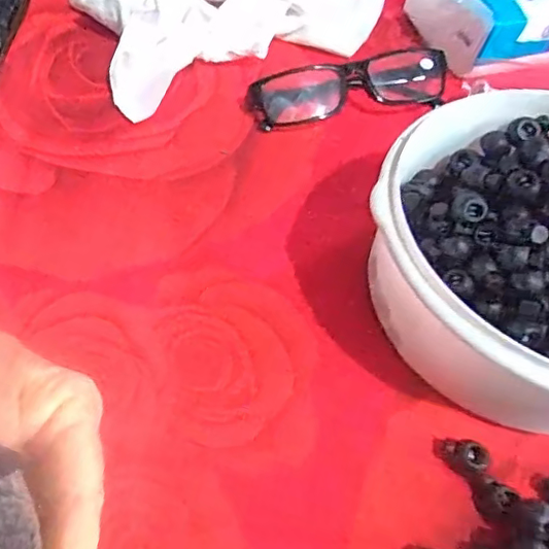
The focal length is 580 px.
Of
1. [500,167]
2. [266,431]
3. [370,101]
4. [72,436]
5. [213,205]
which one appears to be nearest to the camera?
[72,436]

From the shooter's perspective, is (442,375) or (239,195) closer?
(442,375)

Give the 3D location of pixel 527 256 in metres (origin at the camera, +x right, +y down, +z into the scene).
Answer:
(0.116, -0.009, 0.294)

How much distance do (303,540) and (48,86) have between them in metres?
0.318

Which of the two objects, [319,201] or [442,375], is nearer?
[442,375]

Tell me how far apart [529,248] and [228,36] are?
0.240 metres

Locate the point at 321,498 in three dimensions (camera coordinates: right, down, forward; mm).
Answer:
(19, 99, 270)

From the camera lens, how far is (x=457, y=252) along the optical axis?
11.88 inches

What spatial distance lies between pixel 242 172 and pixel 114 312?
0.413ft

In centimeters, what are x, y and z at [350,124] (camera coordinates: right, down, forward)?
(4.8, -10.0, 39.2)

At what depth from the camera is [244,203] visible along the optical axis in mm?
353

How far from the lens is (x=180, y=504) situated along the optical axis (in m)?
0.257

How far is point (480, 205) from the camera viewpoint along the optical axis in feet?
0.981

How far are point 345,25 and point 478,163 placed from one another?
0.185 m

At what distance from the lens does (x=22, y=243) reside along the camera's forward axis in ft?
1.023

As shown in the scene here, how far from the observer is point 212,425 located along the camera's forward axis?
0.278m

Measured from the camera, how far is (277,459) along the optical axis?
0.276 meters

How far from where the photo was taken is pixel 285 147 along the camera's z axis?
0.378m

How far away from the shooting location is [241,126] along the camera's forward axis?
38.4 cm

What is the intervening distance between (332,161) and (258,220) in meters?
0.069

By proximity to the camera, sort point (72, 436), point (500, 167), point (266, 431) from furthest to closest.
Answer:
1. point (500, 167)
2. point (266, 431)
3. point (72, 436)

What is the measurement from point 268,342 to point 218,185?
0.108m

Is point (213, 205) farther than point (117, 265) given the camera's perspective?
Yes
